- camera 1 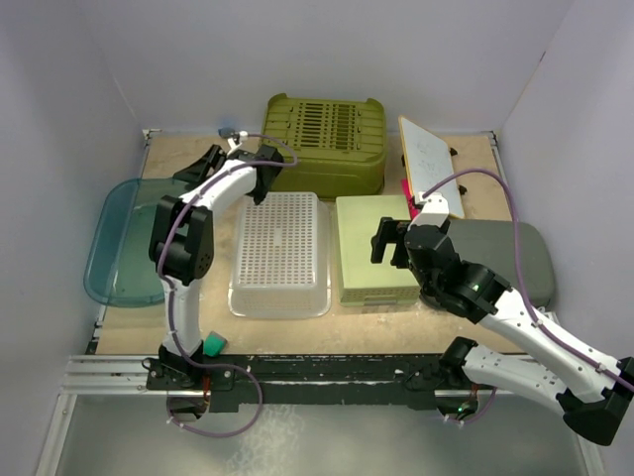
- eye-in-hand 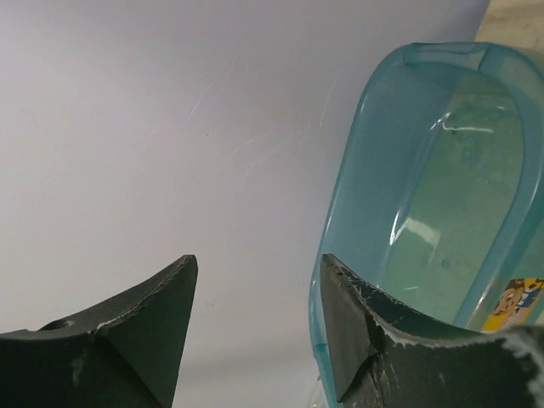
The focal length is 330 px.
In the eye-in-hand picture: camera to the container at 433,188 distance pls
34.5 cm
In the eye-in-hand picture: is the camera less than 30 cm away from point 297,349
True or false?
false
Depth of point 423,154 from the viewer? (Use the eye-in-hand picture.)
37.0 cm
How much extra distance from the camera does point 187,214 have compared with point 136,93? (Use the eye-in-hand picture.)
7.4 cm
